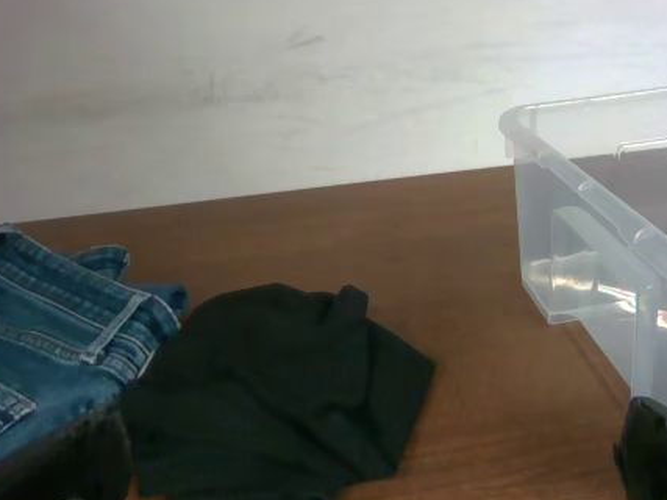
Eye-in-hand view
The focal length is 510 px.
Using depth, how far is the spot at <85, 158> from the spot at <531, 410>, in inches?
about 21.9 in
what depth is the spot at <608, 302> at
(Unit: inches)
about 11.9 in
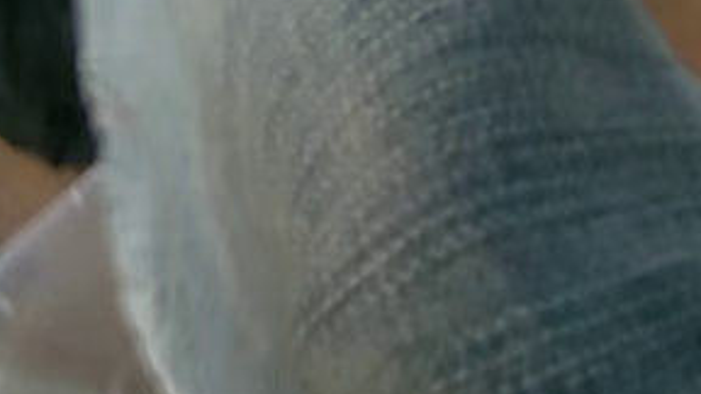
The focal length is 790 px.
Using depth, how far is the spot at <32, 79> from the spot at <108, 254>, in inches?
about 8.3 in
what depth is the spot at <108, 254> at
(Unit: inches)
about 15.8 in
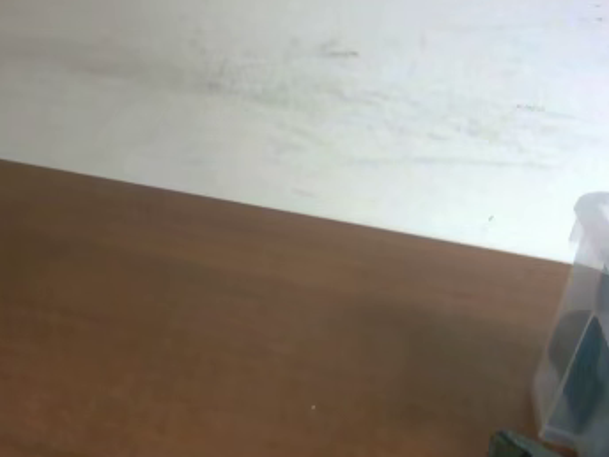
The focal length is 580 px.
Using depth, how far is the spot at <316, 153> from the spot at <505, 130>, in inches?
about 7.0 in
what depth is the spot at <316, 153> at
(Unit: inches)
about 23.8 in
